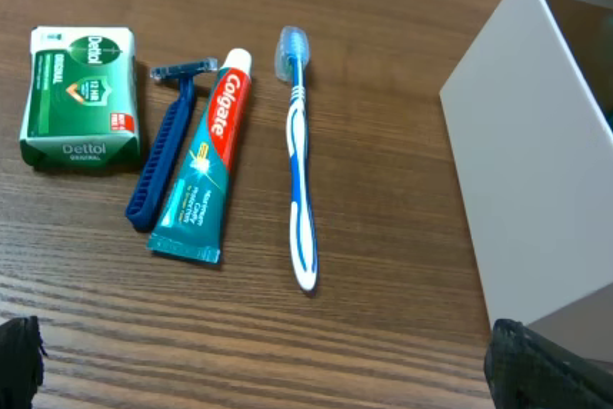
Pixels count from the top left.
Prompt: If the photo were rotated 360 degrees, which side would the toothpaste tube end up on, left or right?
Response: left

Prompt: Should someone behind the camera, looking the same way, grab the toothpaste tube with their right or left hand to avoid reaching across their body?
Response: left

